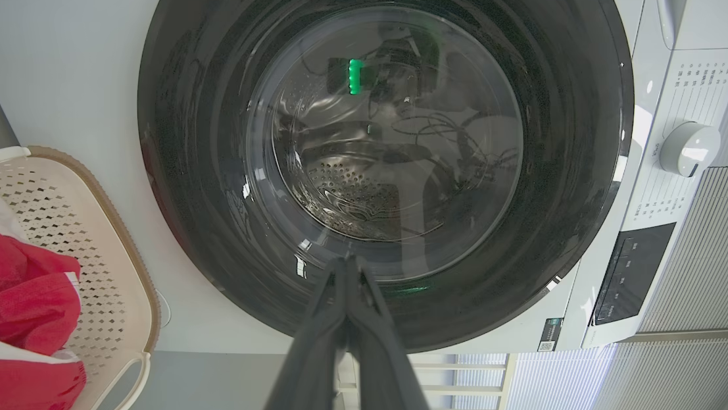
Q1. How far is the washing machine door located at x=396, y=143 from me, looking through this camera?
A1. Maybe 34.7 cm.

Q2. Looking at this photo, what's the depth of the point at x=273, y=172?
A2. The camera is 36.7 cm from the point at x=273, y=172.

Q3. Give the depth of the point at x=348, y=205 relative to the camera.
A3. 38.3 cm.

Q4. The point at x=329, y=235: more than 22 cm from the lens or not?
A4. yes

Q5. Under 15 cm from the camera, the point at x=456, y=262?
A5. no

